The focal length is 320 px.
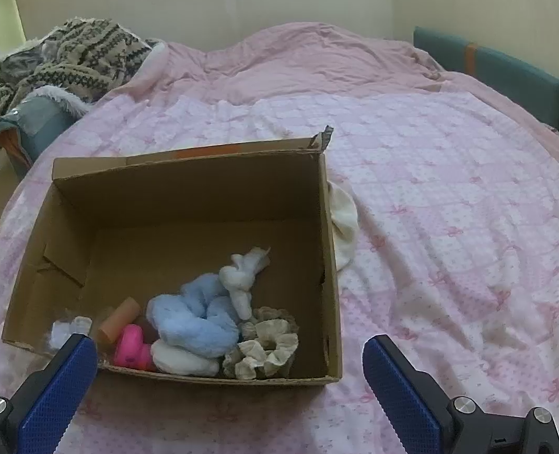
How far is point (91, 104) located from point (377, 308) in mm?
833

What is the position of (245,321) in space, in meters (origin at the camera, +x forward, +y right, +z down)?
(0.274, -0.029, 0.083)

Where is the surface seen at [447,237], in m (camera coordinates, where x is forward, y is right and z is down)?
(0.388, 0.226, 0.011)

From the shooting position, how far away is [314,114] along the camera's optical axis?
2.498 feet

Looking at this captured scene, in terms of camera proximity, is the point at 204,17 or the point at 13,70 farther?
the point at 204,17

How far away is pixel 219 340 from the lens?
25.2 centimetres

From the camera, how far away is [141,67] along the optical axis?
36.57 inches

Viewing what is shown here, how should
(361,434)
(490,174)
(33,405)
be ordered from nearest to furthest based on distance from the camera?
1. (33,405)
2. (361,434)
3. (490,174)

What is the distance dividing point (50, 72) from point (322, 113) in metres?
0.691

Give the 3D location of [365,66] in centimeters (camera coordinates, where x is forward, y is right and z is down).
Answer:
(114.6, 36.4, -63.9)

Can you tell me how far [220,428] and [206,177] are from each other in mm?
226

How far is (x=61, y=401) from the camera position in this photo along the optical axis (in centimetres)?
6.7

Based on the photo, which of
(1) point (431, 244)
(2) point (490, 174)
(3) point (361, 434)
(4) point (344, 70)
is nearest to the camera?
(3) point (361, 434)

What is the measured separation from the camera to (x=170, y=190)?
0.309 meters

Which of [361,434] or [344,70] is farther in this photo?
[344,70]

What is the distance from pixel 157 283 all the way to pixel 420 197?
39.0cm

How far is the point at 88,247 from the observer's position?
34.5cm

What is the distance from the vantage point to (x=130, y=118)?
0.768 meters

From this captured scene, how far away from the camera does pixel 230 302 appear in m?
0.281

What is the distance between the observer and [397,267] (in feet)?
1.191

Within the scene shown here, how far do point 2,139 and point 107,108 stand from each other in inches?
12.55

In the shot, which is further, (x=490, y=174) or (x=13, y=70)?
(x=13, y=70)

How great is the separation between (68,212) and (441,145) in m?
0.684
